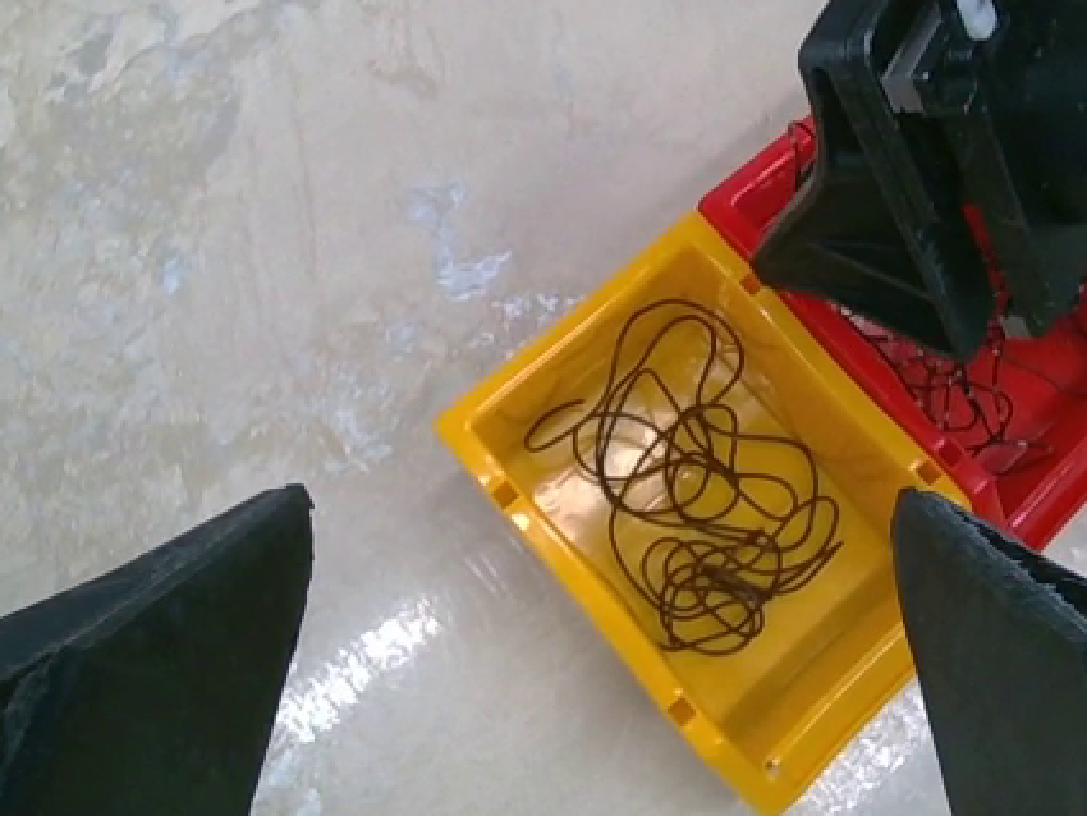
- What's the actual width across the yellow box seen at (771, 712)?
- 12.0 cm
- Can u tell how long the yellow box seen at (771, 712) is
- 17.9 cm
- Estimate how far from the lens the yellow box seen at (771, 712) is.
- 37.3 cm
